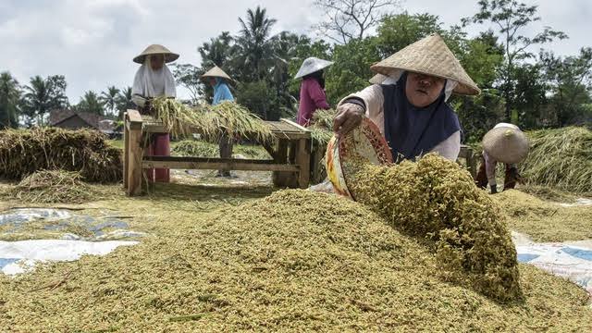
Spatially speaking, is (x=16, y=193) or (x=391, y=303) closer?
(x=391, y=303)

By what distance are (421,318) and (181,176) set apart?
18.8 feet

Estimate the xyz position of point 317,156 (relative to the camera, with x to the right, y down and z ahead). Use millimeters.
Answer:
(252, -112, 5984)

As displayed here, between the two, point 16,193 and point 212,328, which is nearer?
point 212,328

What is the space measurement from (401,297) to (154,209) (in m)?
2.88

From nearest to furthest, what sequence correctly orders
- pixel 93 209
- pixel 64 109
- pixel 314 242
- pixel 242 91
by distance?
pixel 314 242, pixel 93 209, pixel 242 91, pixel 64 109

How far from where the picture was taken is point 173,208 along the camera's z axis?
4199 millimetres

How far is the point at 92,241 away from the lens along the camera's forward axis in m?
2.84

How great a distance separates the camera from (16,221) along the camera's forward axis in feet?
10.9

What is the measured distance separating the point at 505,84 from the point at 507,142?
14.8 m

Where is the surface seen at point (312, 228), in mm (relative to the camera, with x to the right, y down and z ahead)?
(60, 227, 1909)

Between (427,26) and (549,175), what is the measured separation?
8.05 m

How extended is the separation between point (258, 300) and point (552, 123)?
2072 centimetres

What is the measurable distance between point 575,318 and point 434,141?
141cm

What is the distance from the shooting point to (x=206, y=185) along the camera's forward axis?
5.85m

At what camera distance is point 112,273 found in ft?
6.10

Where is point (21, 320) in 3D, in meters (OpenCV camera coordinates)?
(-0.82, 0.46, 1.55)

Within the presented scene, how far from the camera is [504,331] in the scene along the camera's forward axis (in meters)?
1.54

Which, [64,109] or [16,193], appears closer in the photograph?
[16,193]

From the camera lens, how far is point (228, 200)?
4801 mm

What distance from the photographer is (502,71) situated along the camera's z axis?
1908 cm

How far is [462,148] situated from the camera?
20.8 ft

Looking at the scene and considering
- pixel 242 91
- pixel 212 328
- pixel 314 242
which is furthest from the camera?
pixel 242 91
